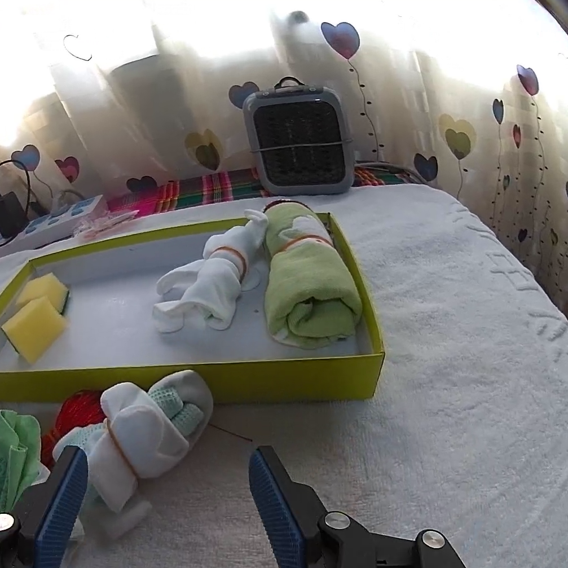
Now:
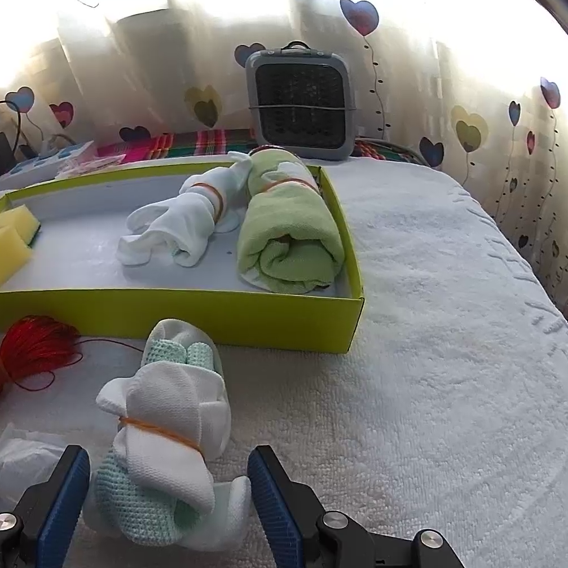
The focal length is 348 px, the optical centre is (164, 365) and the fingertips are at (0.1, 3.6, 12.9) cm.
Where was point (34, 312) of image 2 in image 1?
[86, 387]
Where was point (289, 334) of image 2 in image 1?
[321, 388]
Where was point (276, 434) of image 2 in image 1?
[317, 479]
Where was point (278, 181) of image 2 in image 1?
[295, 239]
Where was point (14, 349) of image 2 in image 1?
[72, 424]
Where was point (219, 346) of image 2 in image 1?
[259, 405]
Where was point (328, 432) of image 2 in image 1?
[362, 472]
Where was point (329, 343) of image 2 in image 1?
[356, 391]
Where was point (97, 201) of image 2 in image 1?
[121, 264]
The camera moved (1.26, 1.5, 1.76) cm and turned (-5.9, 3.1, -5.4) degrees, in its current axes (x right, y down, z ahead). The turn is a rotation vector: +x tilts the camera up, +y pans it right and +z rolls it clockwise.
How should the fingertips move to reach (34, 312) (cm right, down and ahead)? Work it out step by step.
Match in image 1: (86, 387)
Lens distortion: too large to triangulate
Depth ≈ 16.8 cm
Right of the camera ≈ -6.7 cm
Down from the camera ≈ -2.7 cm
Offset = (right, down, depth) − fingertips = (-6.7, -2.7, 16.8) − (0.1, 3.6, 12.9) = (-6.8, -6.3, 3.9) cm
Between the fingers? no
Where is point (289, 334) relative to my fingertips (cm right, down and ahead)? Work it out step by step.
Match in image 1: (321, 388)
Lens distortion: too large to triangulate
Depth ≈ 14.1 cm
Right of the camera ≈ 5.3 cm
Down from the camera ≈ -1.3 cm
Offset = (right, down, depth) − fingertips = (5.3, -1.3, 14.1) − (0.1, 3.6, 12.9) = (5.2, -4.9, 1.2) cm
Between the fingers? no
